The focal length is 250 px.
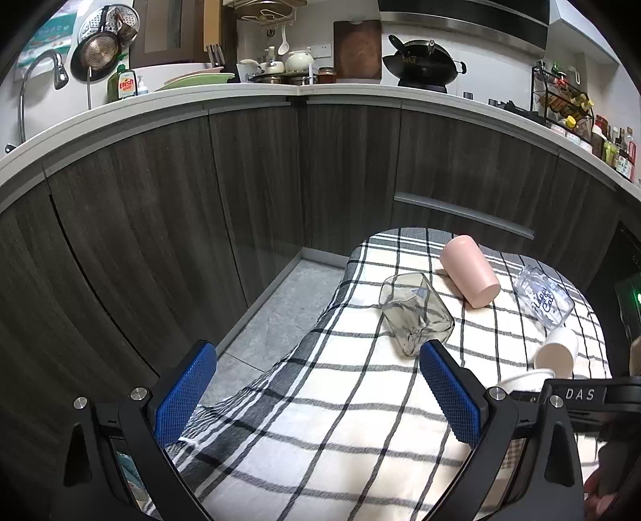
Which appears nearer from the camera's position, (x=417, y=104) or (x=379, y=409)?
(x=379, y=409)

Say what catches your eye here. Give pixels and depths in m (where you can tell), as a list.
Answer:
- clear printed glass [543, 299]
- pink cup [471, 271]: 0.321 m
- white cup [557, 353]
- grey square glass [415, 313]
- cloth [321, 421]: 0.209 m

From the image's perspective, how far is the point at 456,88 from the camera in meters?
0.873

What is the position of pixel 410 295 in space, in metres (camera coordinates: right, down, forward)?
(0.110, 0.028, 0.278)

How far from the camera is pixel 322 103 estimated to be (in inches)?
29.12

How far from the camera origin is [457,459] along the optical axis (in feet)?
0.533

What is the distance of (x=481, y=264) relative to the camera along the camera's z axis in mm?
319

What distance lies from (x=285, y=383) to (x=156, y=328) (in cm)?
43.2

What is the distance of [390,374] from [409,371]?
2.4 cm

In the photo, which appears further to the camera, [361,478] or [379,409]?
[379,409]

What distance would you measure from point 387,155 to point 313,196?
0.361m

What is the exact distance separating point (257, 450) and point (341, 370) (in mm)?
130

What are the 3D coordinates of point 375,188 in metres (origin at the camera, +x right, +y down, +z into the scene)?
(0.215, -0.315, 0.872)

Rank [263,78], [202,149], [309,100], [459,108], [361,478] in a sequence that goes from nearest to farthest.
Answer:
[361,478]
[202,149]
[459,108]
[309,100]
[263,78]

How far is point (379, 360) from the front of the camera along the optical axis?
0.889ft

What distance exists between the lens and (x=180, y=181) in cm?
46.2

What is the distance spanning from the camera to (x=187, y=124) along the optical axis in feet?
1.363

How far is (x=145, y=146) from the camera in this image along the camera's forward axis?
1.125 ft
